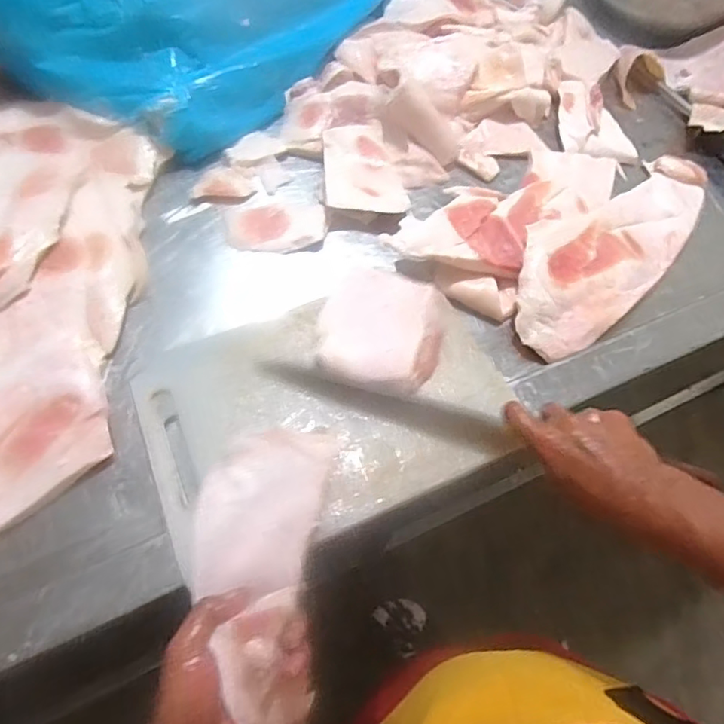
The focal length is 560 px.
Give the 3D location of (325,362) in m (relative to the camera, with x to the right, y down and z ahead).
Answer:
(-0.038, 0.000, 0.564)

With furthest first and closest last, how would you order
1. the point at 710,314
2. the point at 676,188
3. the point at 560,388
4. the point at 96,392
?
the point at 676,188 → the point at 710,314 → the point at 560,388 → the point at 96,392

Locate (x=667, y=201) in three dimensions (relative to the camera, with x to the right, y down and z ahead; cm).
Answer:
(39.8, -21.0, 72.7)

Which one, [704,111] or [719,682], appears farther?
[719,682]

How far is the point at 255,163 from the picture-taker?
0.696 metres

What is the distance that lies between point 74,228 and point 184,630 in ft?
1.423

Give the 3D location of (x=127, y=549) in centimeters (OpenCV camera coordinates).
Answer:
(-20.1, 16.0, 48.3)

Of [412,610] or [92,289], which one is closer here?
[92,289]

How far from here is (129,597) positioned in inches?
17.89

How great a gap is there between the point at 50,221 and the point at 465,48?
0.570m

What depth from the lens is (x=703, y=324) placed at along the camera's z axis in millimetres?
637

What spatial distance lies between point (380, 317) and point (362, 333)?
0.026m

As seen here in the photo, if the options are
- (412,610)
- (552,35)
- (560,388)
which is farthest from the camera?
(412,610)

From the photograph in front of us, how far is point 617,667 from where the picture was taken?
3.928 ft

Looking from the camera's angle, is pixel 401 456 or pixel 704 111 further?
pixel 704 111

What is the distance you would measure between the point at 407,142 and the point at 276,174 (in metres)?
0.176

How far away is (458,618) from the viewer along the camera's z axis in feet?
3.943

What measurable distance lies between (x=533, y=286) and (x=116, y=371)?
1.449 ft

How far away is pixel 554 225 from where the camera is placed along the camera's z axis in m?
0.635

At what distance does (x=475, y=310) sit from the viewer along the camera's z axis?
0.630 metres

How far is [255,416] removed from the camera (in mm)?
532

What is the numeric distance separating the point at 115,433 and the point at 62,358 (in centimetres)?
9.1

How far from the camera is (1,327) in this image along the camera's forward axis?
1.771ft
